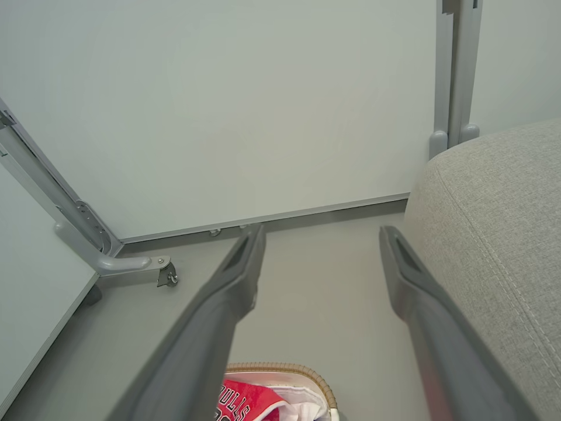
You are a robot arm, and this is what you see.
Query: How far is the basket near (288,369) away from the clothing near (247,403), in millimeters? Answer in a sentence.
Result: It's about 70 millimeters.
Query: Could you check if the clothing near (247,403) is closer to the camera than 740 millimeters?
Result: yes
Query: Out of the basket near (288,369) and the spot at (332,19), which is closer in? Tell me briefly.
Result: The basket near (288,369).
Query: Which of the spot at (426,189) and the spot at (23,22) is the camera farther from? Answer in a sentence.
Result: The spot at (23,22) is further.
Query: depth check: the spot at (428,104) vs the spot at (304,222), which is farther
Answer in a sentence.
Result: The spot at (304,222) is the farther one.
Query: What's the spatial distance between the spot at (23,22) and the spot at (332,19), in millimeters? Tell me briefly.
Result: 592 millimeters
Query: What's the distance between the spot at (503,330) and the spot at (426,189), in millimeters? Tell me briefly.
Result: About 205 millimeters, straight-line.
